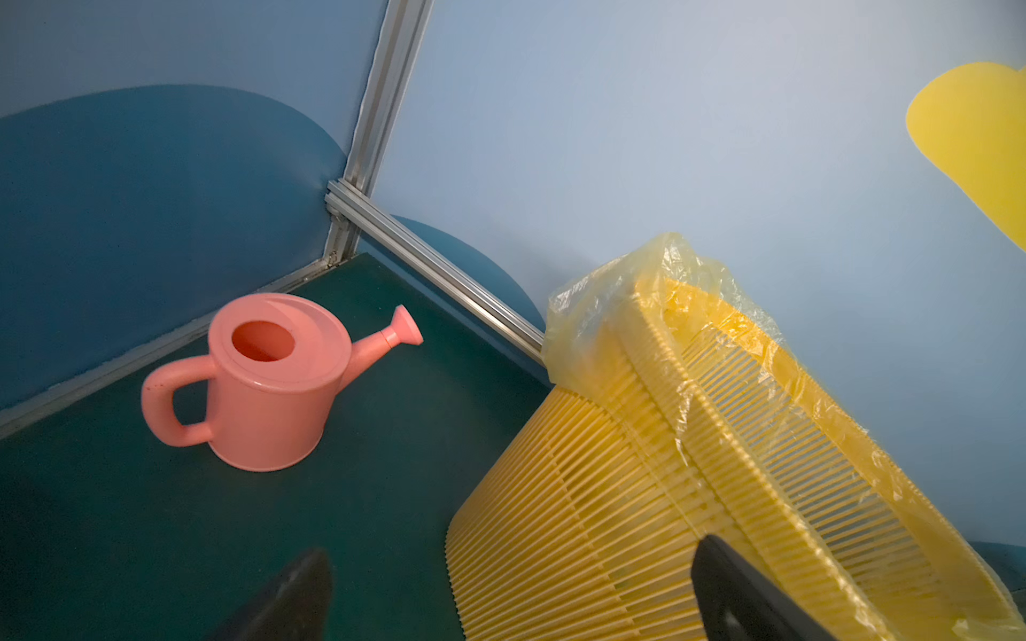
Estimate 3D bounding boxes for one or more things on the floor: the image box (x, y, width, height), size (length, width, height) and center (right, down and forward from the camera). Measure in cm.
- pink watering can: [142, 293, 281, 179], [18.5, 8.7, 11.8], [-18.9, 5.9, 30.7] cm

